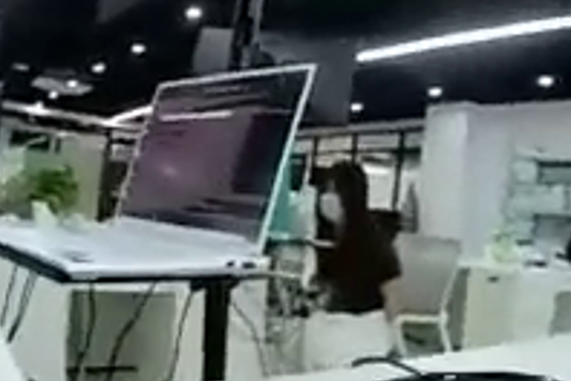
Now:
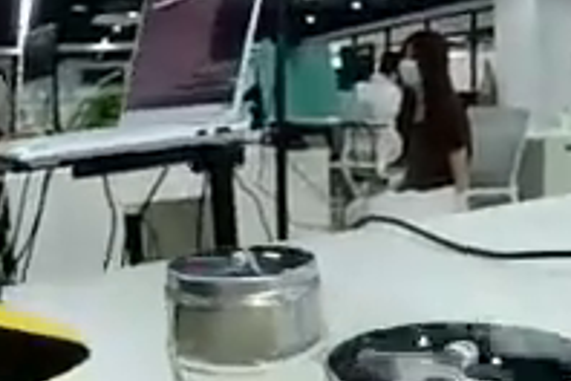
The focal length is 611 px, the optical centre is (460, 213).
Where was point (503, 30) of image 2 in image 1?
[430, 153]
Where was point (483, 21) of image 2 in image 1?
[411, 141]
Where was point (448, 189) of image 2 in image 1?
[378, 313]
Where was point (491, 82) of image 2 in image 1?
[413, 203]
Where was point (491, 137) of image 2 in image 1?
[420, 264]
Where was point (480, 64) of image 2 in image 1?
[403, 184]
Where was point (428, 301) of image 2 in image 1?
out of view
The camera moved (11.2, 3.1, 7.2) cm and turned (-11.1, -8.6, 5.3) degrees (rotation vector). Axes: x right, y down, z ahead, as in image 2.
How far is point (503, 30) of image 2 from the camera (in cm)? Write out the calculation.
Match in image 1: (430, 153)
Lens distortion: too large to triangulate
Depth ~ 576.6 cm
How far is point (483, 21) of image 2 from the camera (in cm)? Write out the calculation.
Match in image 1: (411, 141)
Lens distortion: too large to triangulate
Depth ~ 588.0 cm
